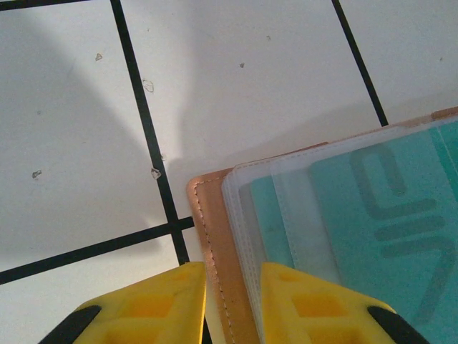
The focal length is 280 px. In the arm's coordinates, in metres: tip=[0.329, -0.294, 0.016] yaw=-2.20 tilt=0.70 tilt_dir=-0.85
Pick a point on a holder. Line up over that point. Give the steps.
Holder: pixel (215, 244)
Going straight down, the gripper lands at: (227, 273)
Gap right in the image ≈ -0.004 m
Gap up in the image ≈ 0.011 m
Image right, in the arm's axes = (cos(yaw), sin(yaw)) = (cos(-2.20), sin(-2.20)) = (-0.589, -0.808)
Image up, in the arm's axes = (-sin(yaw), cos(yaw)) = (0.808, -0.589)
Move = gap right · image right + gap up · image up = -0.004 · (-0.589, -0.808) + 0.011 · (0.808, -0.589) = (0.011, -0.003) m
Target = tip + move = (0.329, -0.294) + (0.011, -0.003) = (0.340, -0.297) m
Length of the move = √(0.011² + (-0.003)²) = 0.011 m
Lined up before moving (within 0.02 m)? 0.011 < 0.02, so yes
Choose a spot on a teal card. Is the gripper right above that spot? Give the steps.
Teal card: pixel (386, 216)
Going straight down, the gripper lands at: (227, 273)
Gap right in the image ≈ 0.069 m
Gap up in the image ≈ 0.021 m
Image right, in the arm's axes = (cos(yaw), sin(yaw)) = (cos(-2.20), sin(-2.20)) = (-0.589, -0.808)
Image up, in the arm's axes = (-sin(yaw), cos(yaw)) = (0.808, -0.589)
Move = gap right · image right + gap up · image up = 0.069 · (-0.589, -0.808) + 0.021 · (0.808, -0.589) = (-0.024, -0.068) m
Target = tip + move = (0.329, -0.294) + (-0.024, -0.068) = (0.305, -0.362) m
Length of the move = √((-0.024)² + (-0.068)²) = 0.072 m
Lined up (within 0.02 m)? 0.072 ≥ 0.02, so no
